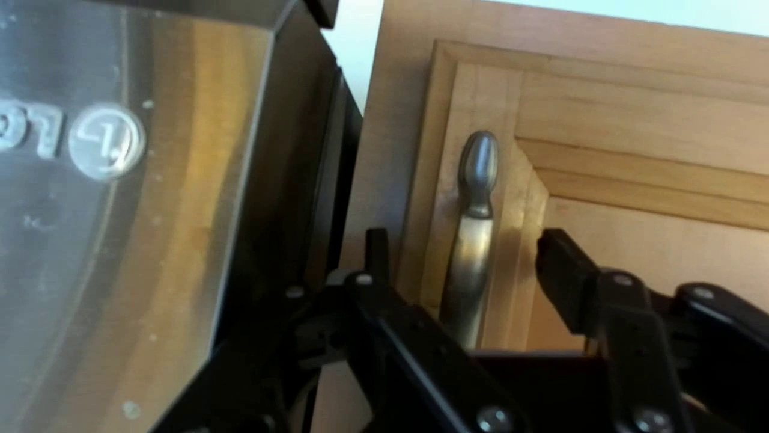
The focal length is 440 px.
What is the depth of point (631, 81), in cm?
17.3
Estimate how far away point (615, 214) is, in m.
0.180
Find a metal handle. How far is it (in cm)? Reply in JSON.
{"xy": [480, 171], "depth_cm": 16.9}
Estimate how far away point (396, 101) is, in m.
0.201
